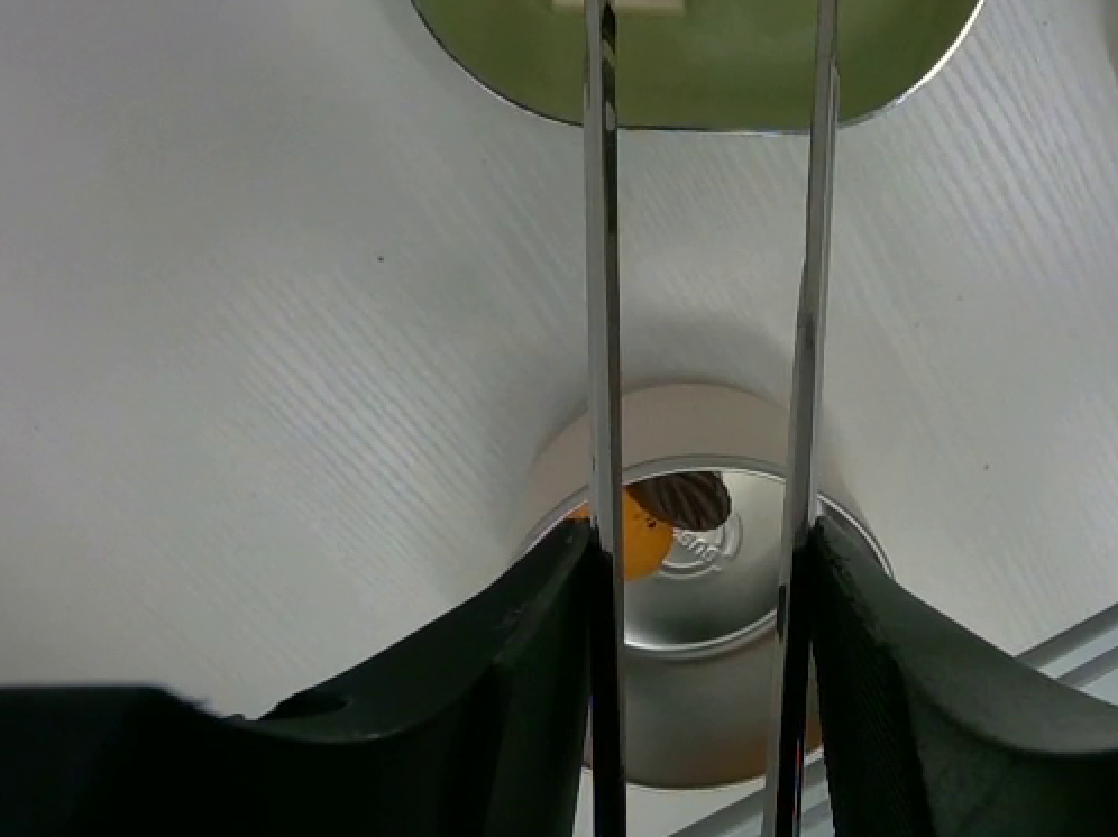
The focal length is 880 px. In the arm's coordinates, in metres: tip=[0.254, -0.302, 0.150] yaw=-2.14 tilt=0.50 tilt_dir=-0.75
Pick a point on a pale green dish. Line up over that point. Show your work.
Pale green dish: pixel (732, 66)
Going straight down, the gripper lands at: (659, 327)
Error right in the picture ≈ 0.020 m
Error up in the picture ≈ 0.076 m
Picture right, in the arm's axes = (cos(yaw), sin(yaw)) = (cos(-2.14), sin(-2.14)) = (-0.539, -0.842)
Picture up, in the arm's axes = (-sin(yaw), cos(yaw)) = (0.842, -0.539)
Move = error right * picture right + error up * picture up = 0.020 * (-0.539, -0.842) + 0.076 * (0.842, -0.539) = (0.053, -0.058) m
Goal = tip + move = (0.254, -0.302) + (0.053, -0.058) = (0.307, -0.360) m
Length of the move = sqrt(0.053^2 + (-0.058)^2) = 0.079 m
Already lined up (within 0.02 m)? 0.079 >= 0.02, so no
